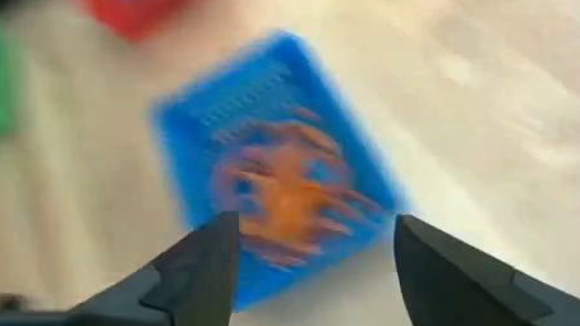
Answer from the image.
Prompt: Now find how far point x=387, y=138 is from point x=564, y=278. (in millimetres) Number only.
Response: 132

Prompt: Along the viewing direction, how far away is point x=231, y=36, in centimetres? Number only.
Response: 38.2

